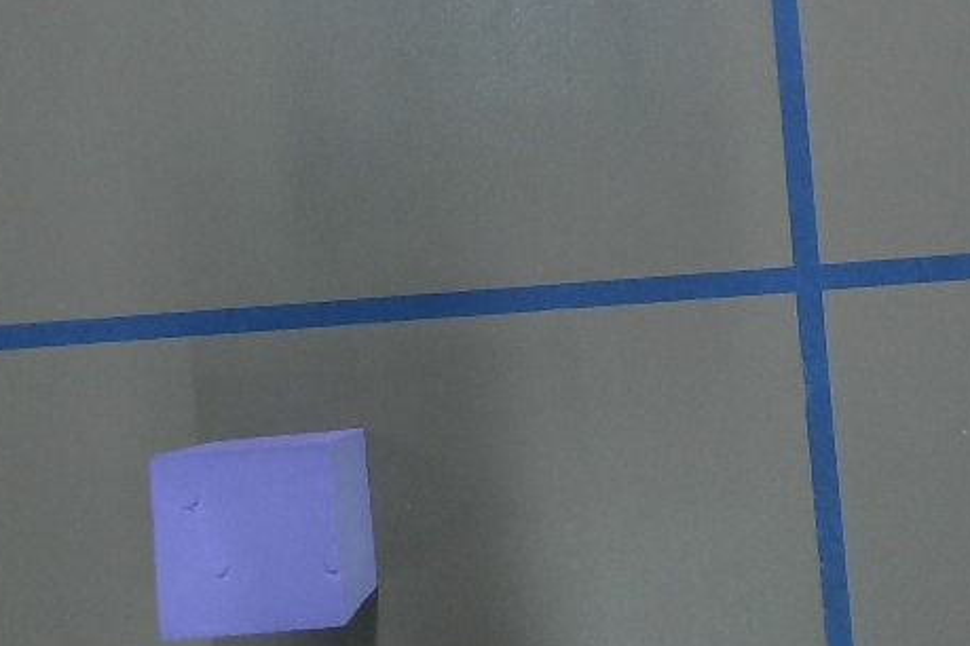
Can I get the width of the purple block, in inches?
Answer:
2.9 inches
